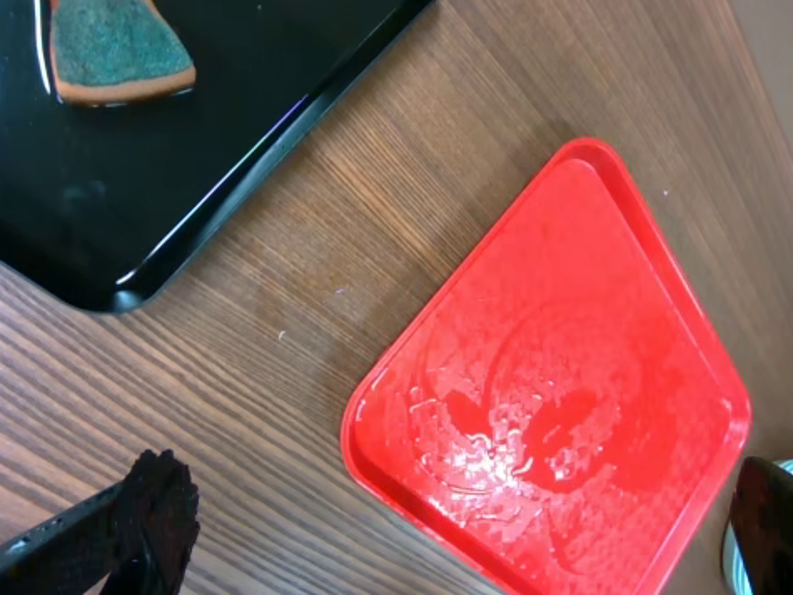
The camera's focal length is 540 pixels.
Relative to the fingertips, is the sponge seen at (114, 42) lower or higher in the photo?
The sponge seen at (114, 42) is higher in the photo.
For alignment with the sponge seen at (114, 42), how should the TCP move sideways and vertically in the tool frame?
Correction is 14.6 cm left and 6.8 cm up.
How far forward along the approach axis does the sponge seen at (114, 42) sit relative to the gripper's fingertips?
17.7 cm more.
